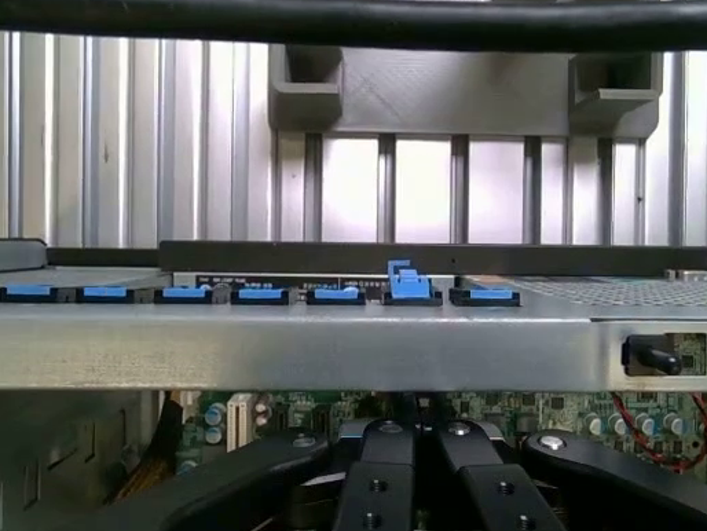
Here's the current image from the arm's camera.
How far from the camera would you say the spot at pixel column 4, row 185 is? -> About 28.8 centimeters from the camera.
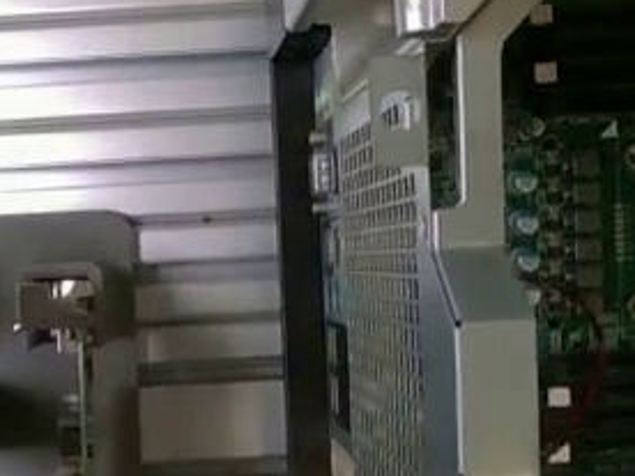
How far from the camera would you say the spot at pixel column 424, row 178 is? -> About 21.4 centimeters from the camera.
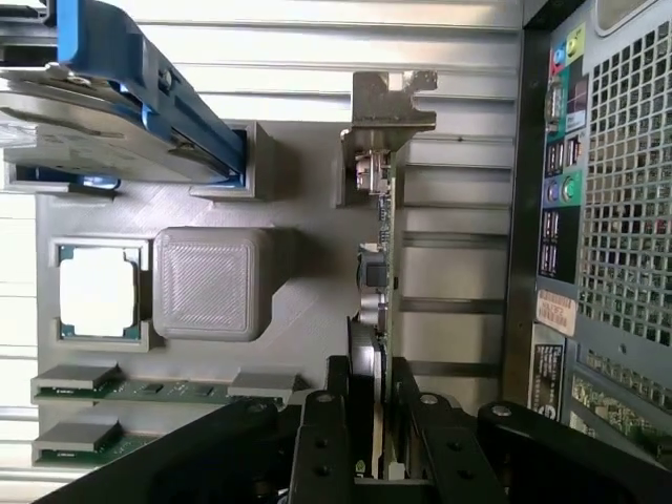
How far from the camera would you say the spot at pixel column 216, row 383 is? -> About 24.6 centimeters from the camera.
